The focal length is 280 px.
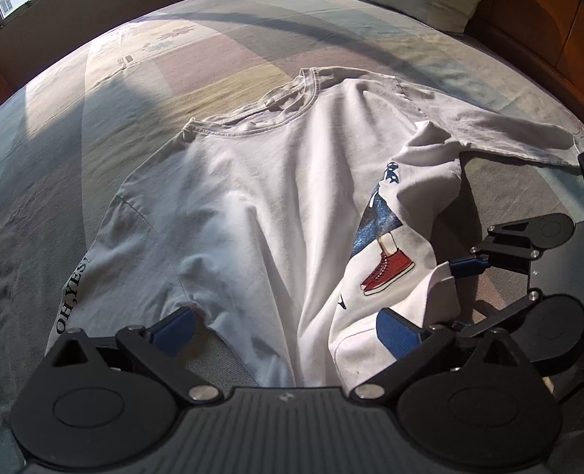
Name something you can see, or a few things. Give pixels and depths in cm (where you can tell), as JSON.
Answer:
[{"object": "white long-sleeved T-shirt", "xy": [259, 199], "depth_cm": 27.8}, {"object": "wooden headboard", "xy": [535, 33]}, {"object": "red sneaker", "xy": [387, 268]}, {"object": "bed", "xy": [175, 82], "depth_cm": 40.6}, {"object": "pillow", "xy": [421, 2]}]

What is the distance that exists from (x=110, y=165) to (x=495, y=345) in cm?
41.6

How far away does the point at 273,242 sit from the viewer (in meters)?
0.257

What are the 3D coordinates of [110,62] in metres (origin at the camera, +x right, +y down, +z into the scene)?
(-0.471, -0.463, 0.518)

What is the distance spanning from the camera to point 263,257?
0.831ft

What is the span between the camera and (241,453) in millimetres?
40

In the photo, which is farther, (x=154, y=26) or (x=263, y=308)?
(x=154, y=26)

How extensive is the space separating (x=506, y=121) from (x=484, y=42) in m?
0.542

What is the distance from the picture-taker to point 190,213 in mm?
274

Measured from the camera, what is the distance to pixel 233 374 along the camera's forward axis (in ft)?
0.660

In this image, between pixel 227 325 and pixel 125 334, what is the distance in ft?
0.469

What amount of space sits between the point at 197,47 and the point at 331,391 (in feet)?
2.149

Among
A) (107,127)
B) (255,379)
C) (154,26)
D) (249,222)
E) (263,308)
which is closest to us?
(255,379)

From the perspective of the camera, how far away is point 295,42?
46.5 centimetres

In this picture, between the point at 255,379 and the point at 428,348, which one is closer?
the point at 428,348

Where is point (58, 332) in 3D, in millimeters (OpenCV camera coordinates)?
(-241, 97, 204)

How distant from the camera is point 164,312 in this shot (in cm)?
22.1

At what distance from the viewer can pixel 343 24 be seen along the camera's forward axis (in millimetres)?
530
